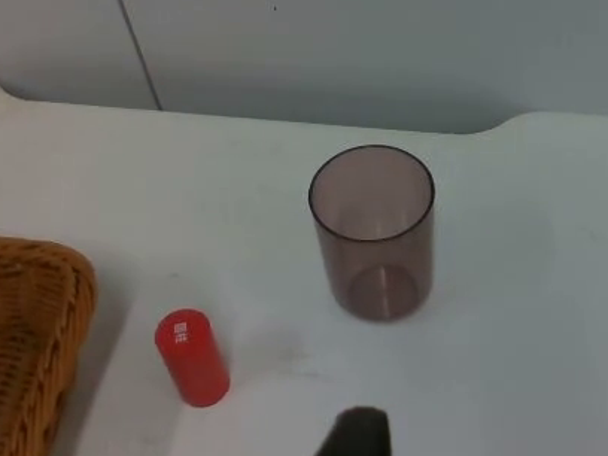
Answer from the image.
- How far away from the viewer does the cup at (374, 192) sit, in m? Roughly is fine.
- approx. 0.54 m
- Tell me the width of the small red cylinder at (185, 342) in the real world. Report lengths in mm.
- approx. 28 mm
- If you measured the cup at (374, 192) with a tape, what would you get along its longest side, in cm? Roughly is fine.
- approx. 11 cm
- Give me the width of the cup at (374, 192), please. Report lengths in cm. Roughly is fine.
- approx. 6 cm
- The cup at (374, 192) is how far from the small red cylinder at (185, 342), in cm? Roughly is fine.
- approx. 14 cm
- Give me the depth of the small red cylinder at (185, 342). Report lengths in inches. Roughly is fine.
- approx. 19 in
